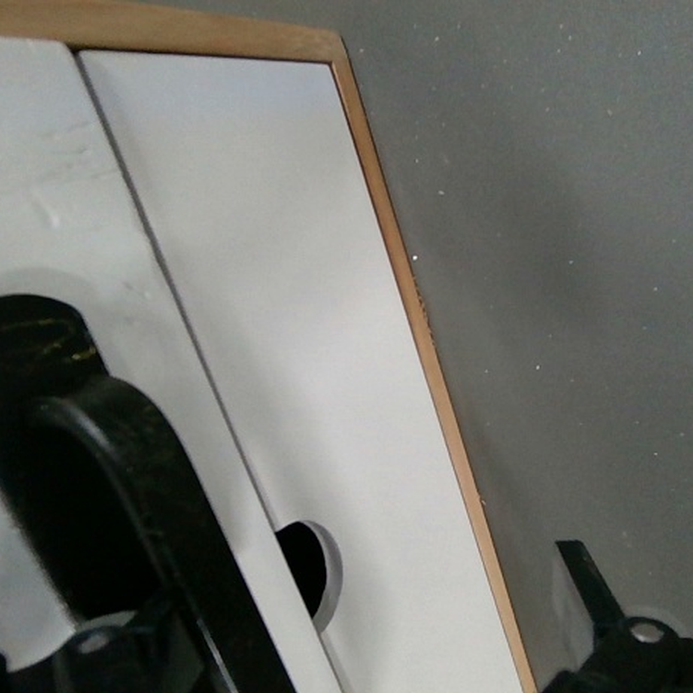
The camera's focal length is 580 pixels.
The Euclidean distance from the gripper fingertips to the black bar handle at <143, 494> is 8 centimeters.
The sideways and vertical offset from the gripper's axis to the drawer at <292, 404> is 3 centimeters left and 5 centimeters up.
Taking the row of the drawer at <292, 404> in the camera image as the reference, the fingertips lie below it.
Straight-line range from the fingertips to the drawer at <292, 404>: 6 centimeters.
